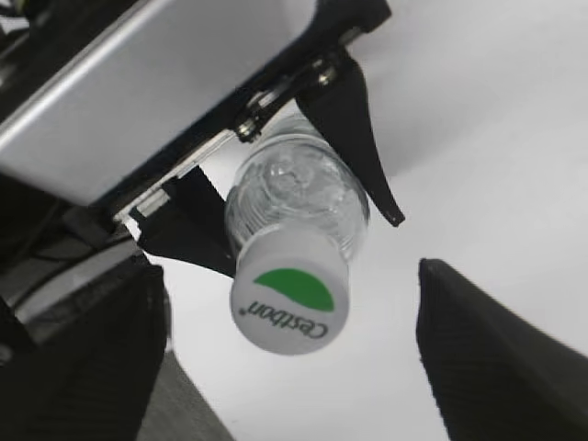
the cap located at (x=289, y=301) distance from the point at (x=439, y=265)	38mm.
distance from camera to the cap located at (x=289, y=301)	109mm.
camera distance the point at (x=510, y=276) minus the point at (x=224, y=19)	220mm.
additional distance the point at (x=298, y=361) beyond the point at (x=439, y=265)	208mm.
